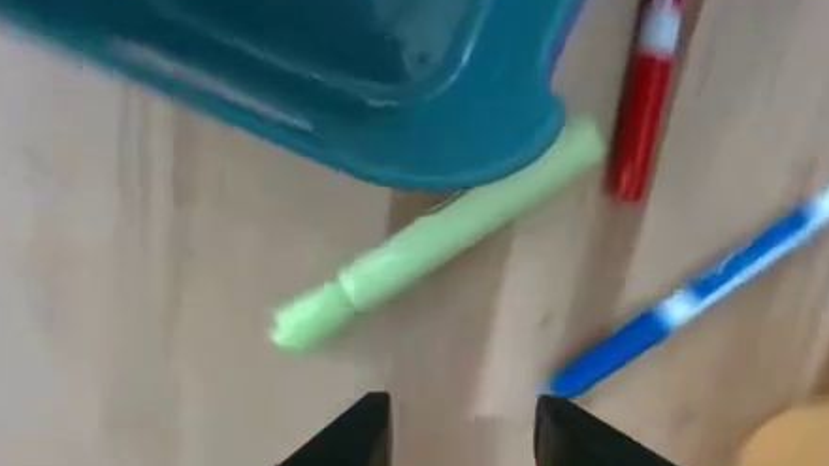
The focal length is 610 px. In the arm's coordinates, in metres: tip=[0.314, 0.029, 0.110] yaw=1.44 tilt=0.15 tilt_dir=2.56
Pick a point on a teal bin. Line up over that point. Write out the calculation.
Teal bin: at (383, 70)
Going straight down, the gripper lands at: (428, 310)
Offset right in the image ~ -0.014 m
Offset up in the image ~ 0.078 m
Image right, in the arm's axes = (cos(yaw), sin(yaw)) = (cos(1.44), sin(1.44)) = (0.130, 0.991)
Image up, in the arm's axes = (-sin(yaw), cos(yaw)) = (-0.991, 0.130)
Move = offset right * image right + offset up * image up = -0.014 * (0.130, 0.991) + 0.078 * (-0.991, 0.130) = (-0.079, -0.004) m
New position = tip + move = (0.314, 0.029) + (-0.079, -0.004) = (0.235, 0.025) m
Length of the move = sqrt((-0.079)**2 + (-0.004)**2) = 0.079 m
Already lined up (within 0.02 m)? 0.079 >= 0.02, so no
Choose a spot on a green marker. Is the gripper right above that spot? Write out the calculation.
Green marker: at (428, 242)
Going straight down, the gripper lands at: (428, 310)
Offset right in the image ~ -0.001 m
Offset up in the image ~ 0.026 m
Image right, in the arm's axes = (cos(yaw), sin(yaw)) = (cos(1.44), sin(1.44)) = (0.130, 0.991)
Image up, in the arm's axes = (-sin(yaw), cos(yaw)) = (-0.991, 0.130)
Move = offset right * image right + offset up * image up = -0.001 * (0.130, 0.991) + 0.026 * (-0.991, 0.130) = (-0.026, 0.002) m
New position = tip + move = (0.314, 0.029) + (-0.026, 0.002) = (0.288, 0.031) m
Length of the move = sqrt((-0.026)**2 + 0.002**2) = 0.026 m
Lined up (within 0.02 m)? 0.026 >= 0.02, so no
